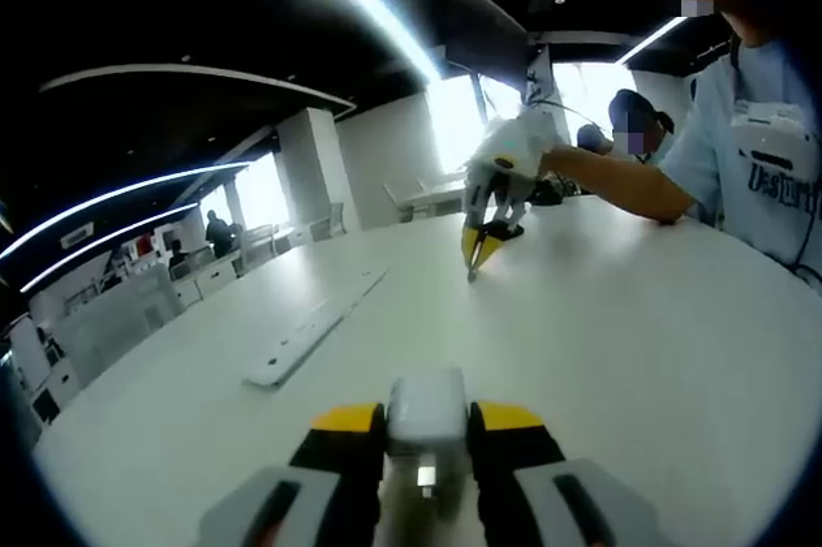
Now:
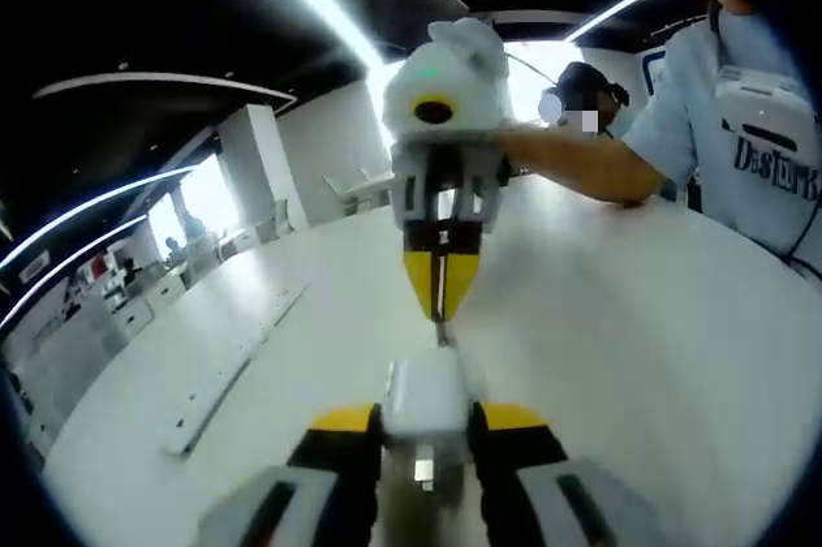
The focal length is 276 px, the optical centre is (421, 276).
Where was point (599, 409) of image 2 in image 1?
[628, 346]
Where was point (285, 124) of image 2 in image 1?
[344, 130]
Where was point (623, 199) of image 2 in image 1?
[659, 217]
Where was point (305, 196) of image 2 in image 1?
[360, 201]
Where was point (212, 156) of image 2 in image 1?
[269, 154]
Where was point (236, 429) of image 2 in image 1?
[333, 363]
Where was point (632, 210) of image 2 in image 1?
[666, 227]
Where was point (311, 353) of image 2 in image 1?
[403, 312]
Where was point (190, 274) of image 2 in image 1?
[243, 262]
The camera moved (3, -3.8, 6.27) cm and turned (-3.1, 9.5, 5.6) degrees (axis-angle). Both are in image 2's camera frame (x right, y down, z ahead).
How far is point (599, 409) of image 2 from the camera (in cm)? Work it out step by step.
Match in image 1: (628, 346)
Lens distortion: too large to triangulate
Depth ≈ 10.0 cm
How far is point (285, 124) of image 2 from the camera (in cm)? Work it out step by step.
Match in image 1: (344, 130)
Lens distortion: too large to triangulate
Depth ≈ 411.4 cm
